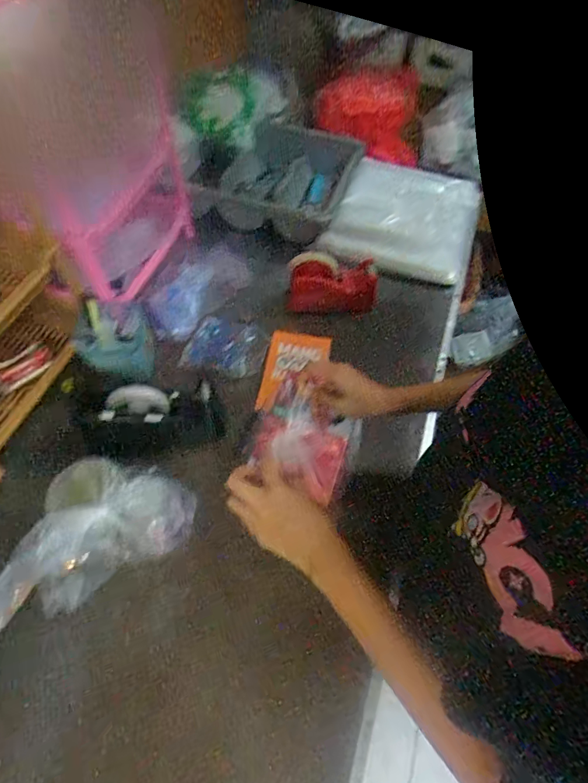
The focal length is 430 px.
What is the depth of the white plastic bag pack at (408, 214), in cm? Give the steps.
Opposite edges: (315, 241), (465, 275)
Real size ~ 30.5 cm
Apparent size = sqrt((465 - 315)**2 + (275 - 241)**2) = 154 px
Depth = focal length * real size / apparent size = 430 * 30.5 / 154 = 85.2 cm
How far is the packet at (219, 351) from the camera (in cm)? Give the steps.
Opposite edges: (189, 338), (264, 357)
Real size ~ 13.2 cm
Apparent size = sqrt((264 - 189)**2 + (357 - 338)**2) = 77 px
Depth = focal length * real size / apparent size = 430 * 13.2 / 77 = 73.7 cm
